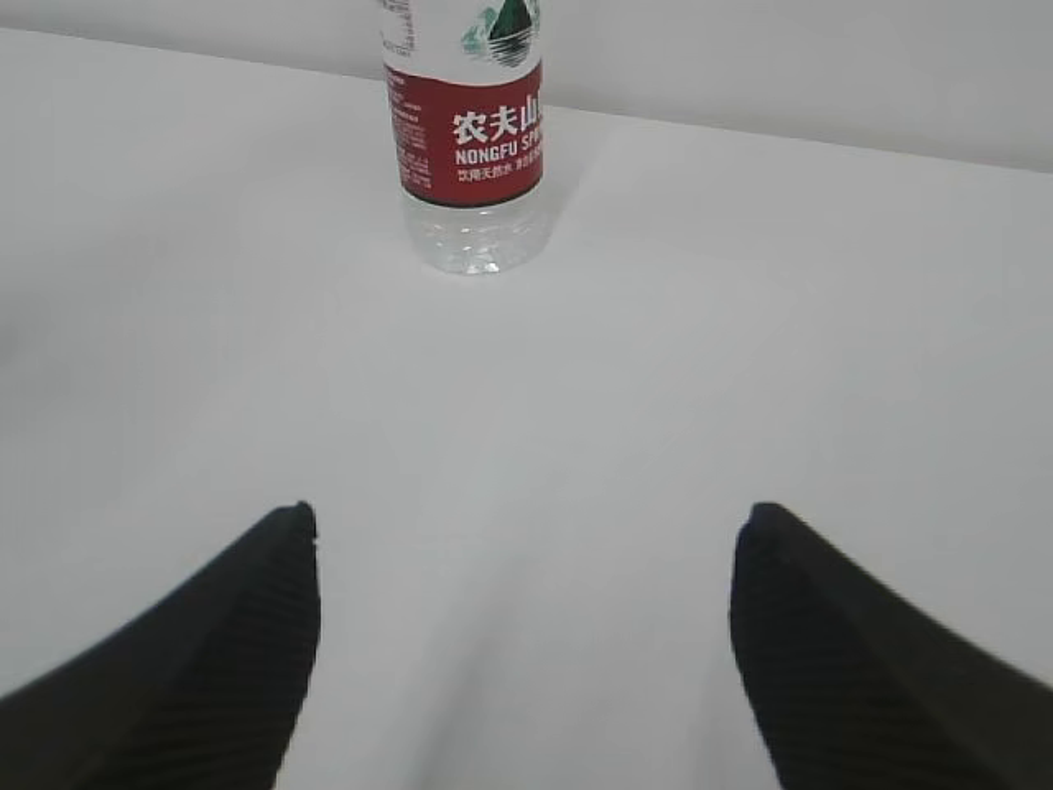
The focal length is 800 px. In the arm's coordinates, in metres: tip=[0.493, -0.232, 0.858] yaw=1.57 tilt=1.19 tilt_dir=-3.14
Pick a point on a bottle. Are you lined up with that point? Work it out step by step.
Bottle: pixel (463, 58)
Where the gripper would land if it went straight down: (523, 765)
Error right in the image: about -0.017 m
Error up in the image: about 0.217 m
Image right, in the arm's axes = (cos(yaw), sin(yaw)) = (cos(1.57), sin(1.57)) = (0.001, 1.000)
Image up, in the arm's axes = (-sin(yaw), cos(yaw)) = (-1.000, 0.001)
Move = error right * image right + error up * image up = -0.017 * (0.001, 1.000) + 0.217 * (-1.000, 0.001) = (-0.217, -0.017) m
Goal = tip + move = (0.493, -0.232) + (-0.217, -0.017) = (0.276, -0.249) m
Distance to move = sqrt((-0.217)^2 + (-0.017)^2) = 0.218 m
Lined up (within 0.02 m)? 0.218 >= 0.02, so no
